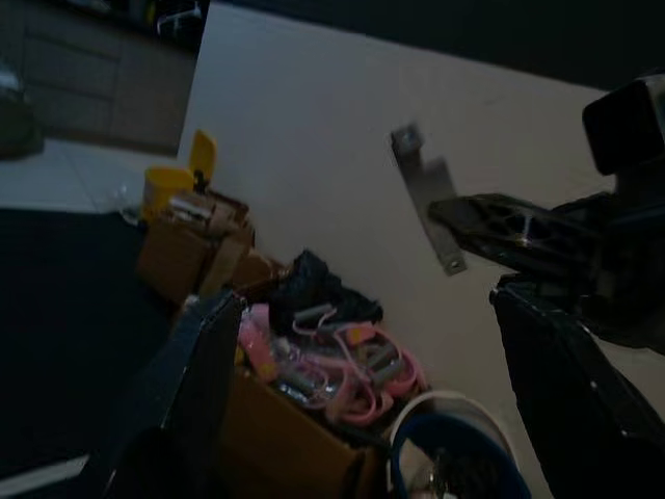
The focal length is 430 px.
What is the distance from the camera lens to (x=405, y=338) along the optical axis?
3.628 ft

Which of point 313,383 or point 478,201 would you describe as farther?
point 313,383

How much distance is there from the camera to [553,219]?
178mm

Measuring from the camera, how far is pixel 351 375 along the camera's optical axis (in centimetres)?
88.3

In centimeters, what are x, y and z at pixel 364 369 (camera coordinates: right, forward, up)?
(5.3, 90.8, -26.8)

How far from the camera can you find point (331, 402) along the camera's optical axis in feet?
2.677

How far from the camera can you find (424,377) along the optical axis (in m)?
1.026

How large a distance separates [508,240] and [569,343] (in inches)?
4.16

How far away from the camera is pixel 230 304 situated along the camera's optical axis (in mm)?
96

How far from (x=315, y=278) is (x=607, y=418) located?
3.465 feet

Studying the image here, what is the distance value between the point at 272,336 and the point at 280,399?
0.149m

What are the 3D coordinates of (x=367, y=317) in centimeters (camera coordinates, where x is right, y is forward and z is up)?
(7.3, 110.7, -19.1)

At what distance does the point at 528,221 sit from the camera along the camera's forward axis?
17.7 centimetres

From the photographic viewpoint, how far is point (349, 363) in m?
0.900

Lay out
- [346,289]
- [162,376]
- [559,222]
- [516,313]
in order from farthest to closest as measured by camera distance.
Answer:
[346,289], [559,222], [516,313], [162,376]

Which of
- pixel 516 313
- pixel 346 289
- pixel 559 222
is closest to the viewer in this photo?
pixel 516 313

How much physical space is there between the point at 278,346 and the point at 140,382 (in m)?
0.849

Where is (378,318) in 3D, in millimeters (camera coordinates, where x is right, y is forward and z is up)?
(106, 1139, -199)

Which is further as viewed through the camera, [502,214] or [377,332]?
[377,332]

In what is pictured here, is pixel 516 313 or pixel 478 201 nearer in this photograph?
pixel 516 313

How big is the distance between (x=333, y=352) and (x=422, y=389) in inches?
9.63

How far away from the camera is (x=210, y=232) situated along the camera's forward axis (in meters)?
1.324

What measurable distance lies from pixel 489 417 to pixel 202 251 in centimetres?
89.7
